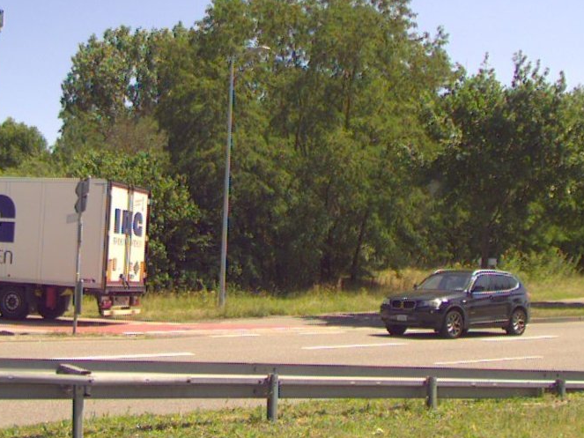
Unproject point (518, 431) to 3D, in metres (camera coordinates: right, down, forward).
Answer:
(1.91, 1.76, 7.85)

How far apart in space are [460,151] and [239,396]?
21.1 m

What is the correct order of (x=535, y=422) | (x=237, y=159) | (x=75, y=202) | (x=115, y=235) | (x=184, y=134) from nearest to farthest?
1. (x=535, y=422)
2. (x=75, y=202)
3. (x=115, y=235)
4. (x=237, y=159)
5. (x=184, y=134)

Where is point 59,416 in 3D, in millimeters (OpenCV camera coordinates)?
(-1993, 1630, 7174)

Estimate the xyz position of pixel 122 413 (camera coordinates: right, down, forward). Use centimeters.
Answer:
(-151, 167, 757)

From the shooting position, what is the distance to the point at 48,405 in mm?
8979

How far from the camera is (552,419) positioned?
8.73 m

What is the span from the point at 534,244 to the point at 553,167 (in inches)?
973

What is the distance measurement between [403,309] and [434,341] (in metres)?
3.52

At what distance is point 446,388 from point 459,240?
44.8m

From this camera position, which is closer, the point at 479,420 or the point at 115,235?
the point at 479,420

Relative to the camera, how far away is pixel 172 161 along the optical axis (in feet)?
125

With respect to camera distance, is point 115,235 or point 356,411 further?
point 115,235

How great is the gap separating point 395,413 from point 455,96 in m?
22.5

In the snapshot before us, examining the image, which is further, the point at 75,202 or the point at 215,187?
the point at 215,187

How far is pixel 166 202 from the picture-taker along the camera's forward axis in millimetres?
33512

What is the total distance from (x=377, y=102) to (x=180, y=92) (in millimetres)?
8968

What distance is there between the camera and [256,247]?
36813 mm

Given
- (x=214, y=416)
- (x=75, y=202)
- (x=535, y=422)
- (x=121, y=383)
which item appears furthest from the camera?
(x=75, y=202)

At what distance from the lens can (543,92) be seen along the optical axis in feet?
94.3

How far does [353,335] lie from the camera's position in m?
20.1

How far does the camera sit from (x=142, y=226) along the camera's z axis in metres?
24.7

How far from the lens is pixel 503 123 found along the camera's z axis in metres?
28.7
